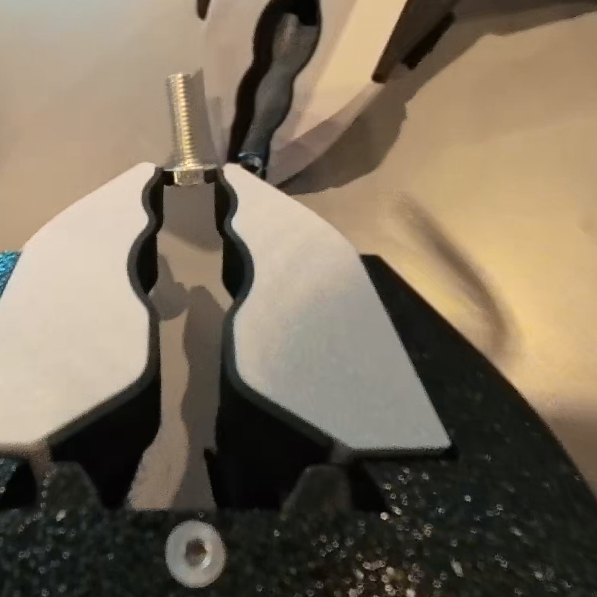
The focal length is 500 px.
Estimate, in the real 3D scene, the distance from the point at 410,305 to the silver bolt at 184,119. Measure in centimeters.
7.5 cm
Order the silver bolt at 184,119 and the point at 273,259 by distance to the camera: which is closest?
the point at 273,259
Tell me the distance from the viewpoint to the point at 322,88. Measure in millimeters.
165 mm
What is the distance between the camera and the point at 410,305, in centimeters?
9.2 cm
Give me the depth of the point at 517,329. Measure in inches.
7.1 in
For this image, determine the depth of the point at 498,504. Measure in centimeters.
6.9 cm
